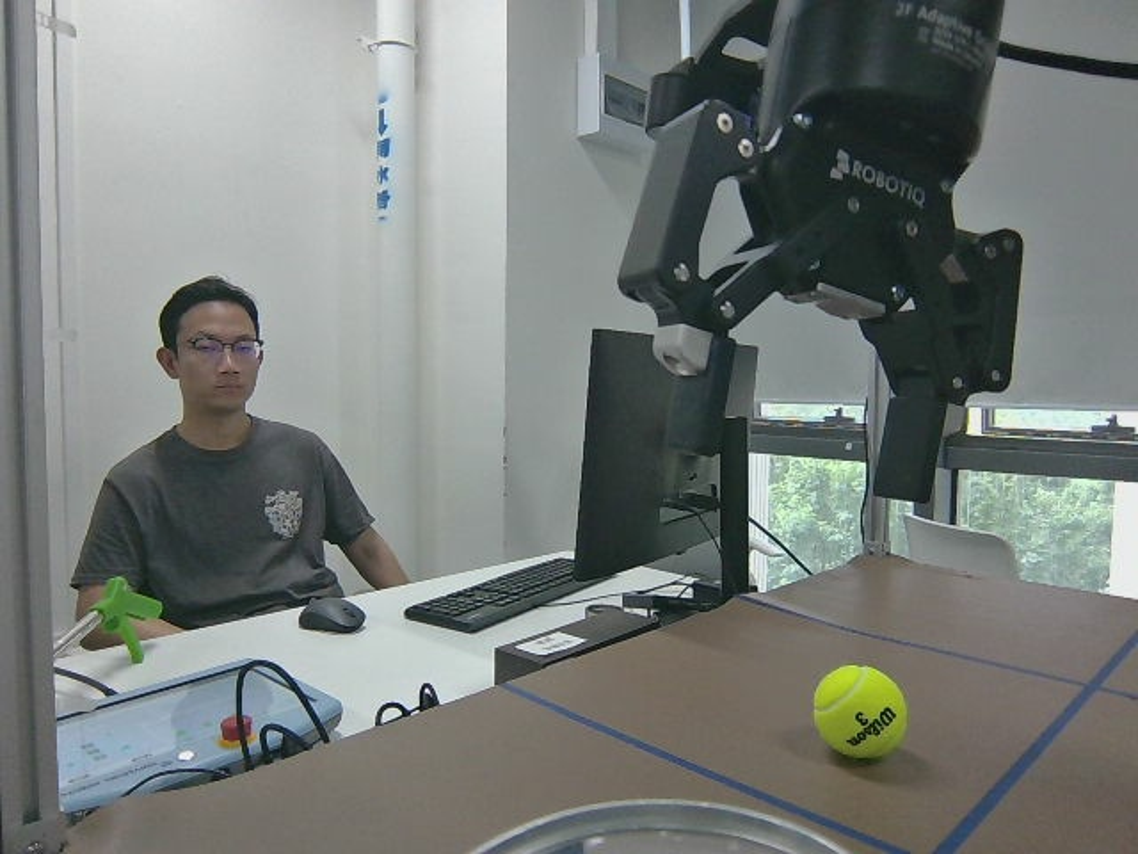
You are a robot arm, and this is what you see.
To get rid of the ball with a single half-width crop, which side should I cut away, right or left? right
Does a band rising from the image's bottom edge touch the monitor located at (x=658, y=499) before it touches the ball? no
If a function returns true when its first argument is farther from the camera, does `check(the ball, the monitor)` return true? no
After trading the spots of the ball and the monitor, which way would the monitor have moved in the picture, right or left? right
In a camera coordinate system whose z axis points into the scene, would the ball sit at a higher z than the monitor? no
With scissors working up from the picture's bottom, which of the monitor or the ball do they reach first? the ball
